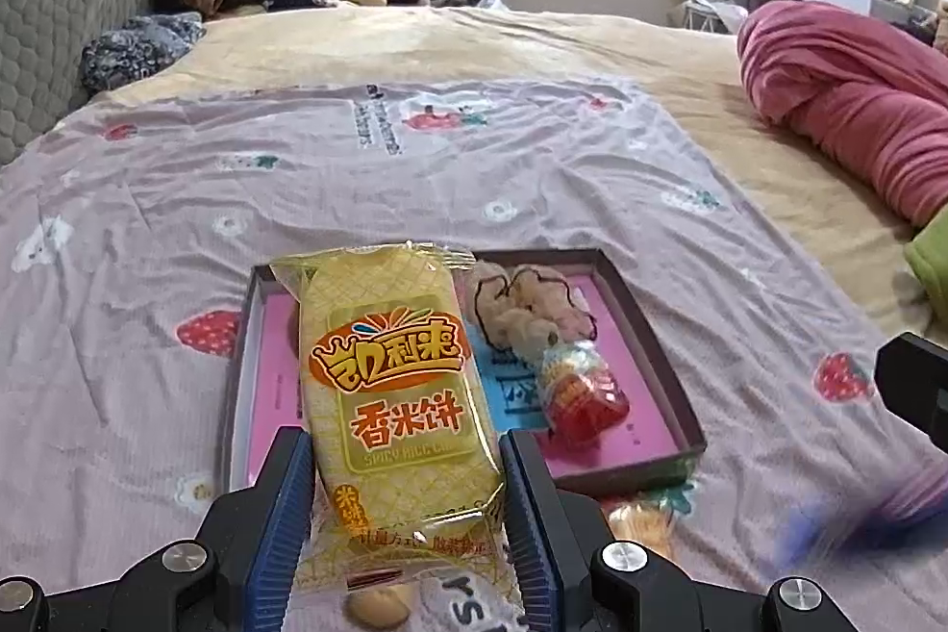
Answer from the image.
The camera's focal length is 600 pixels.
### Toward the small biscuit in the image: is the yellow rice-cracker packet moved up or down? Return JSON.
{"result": "down"}

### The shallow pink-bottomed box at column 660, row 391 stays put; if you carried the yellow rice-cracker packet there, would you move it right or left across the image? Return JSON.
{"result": "right"}

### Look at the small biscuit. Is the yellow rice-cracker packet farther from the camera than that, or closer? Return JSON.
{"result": "closer"}

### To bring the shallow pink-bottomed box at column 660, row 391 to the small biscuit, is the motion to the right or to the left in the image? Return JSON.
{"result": "left"}

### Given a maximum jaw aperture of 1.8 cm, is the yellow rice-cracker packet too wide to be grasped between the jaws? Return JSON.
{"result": true}

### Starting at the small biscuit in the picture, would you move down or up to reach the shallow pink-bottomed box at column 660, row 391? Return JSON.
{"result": "up"}

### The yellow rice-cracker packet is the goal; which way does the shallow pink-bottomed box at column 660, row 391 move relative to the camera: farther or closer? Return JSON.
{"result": "closer"}

